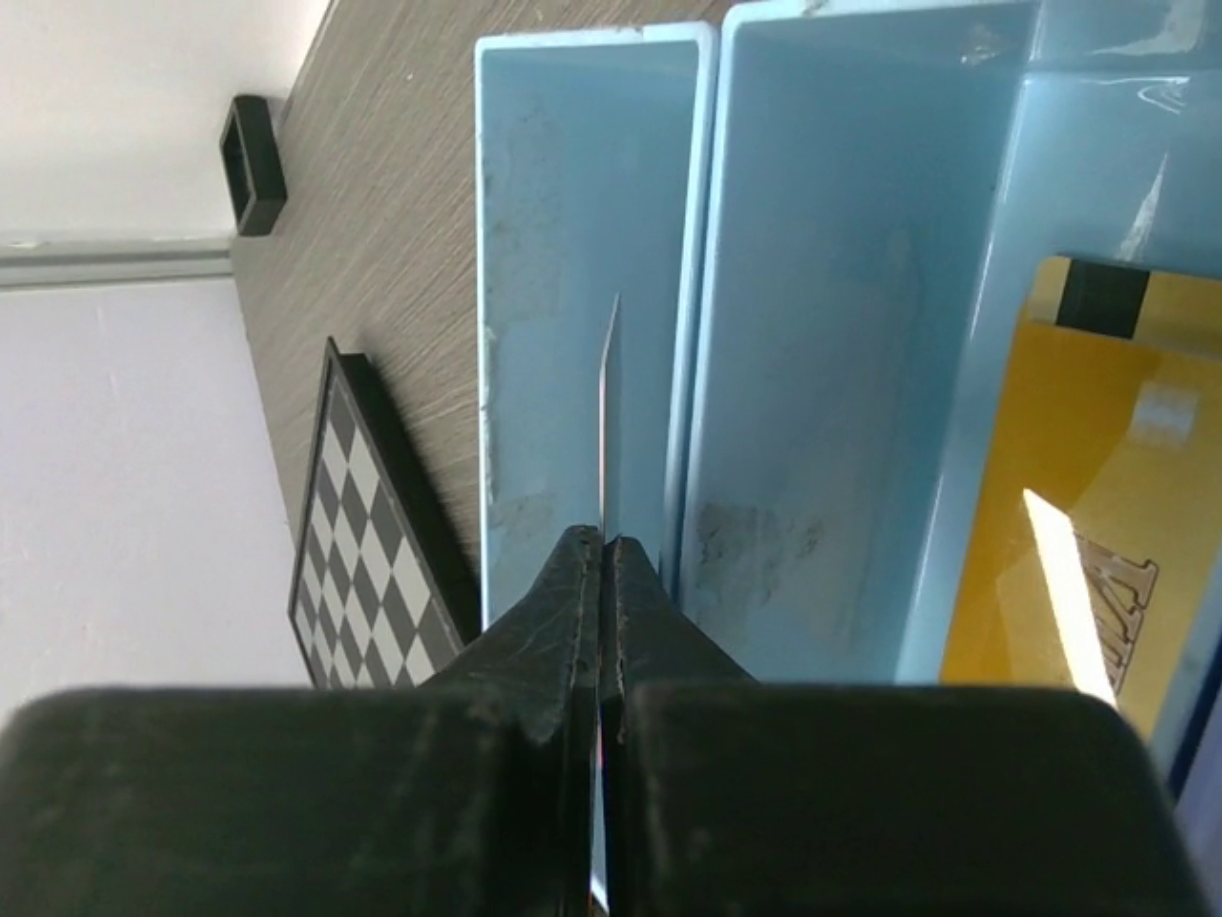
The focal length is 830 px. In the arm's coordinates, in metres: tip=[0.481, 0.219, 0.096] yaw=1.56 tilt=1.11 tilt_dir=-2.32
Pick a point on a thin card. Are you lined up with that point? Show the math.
Thin card: pixel (602, 453)
Spot straight below the gripper: (857, 496)
Error right in the image ~ -0.048 m
Error up in the image ~ 0.005 m
Image right, in the arm's axes = (cos(yaw), sin(yaw)) = (cos(1.56), sin(1.56)) = (0.011, 1.000)
Image up, in the arm's axes = (-sin(yaw), cos(yaw)) = (-1.000, 0.011)
Move = error right * image right + error up * image up = -0.048 * (0.011, 1.000) + 0.005 * (-1.000, 0.011) = (-0.006, -0.048) m
Target = tip + move = (0.481, 0.219) + (-0.006, -0.048) = (0.475, 0.171) m
Distance to move = sqrt((-0.006)**2 + (-0.048)**2) = 0.048 m
Lined up (within 0.02 m)? 0.048 >= 0.02, so no
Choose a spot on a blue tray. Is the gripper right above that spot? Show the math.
Blue tray: pixel (608, 211)
Spot straight below the gripper: (857, 496)
Error right in the image ~ -0.045 m
Error up in the image ~ 0.063 m
Image right, in the arm's axes = (cos(yaw), sin(yaw)) = (cos(1.56), sin(1.56)) = (0.011, 1.000)
Image up, in the arm's axes = (-sin(yaw), cos(yaw)) = (-1.000, 0.011)
Move = error right * image right + error up * image up = -0.045 * (0.011, 1.000) + 0.063 * (-1.000, 0.011) = (-0.063, -0.044) m
Target = tip + move = (0.481, 0.219) + (-0.063, -0.044) = (0.418, 0.175) m
Distance to move = sqrt((-0.063)**2 + (-0.044)**2) = 0.077 m
Lined up (within 0.02 m)? 0.077 >= 0.02, so no
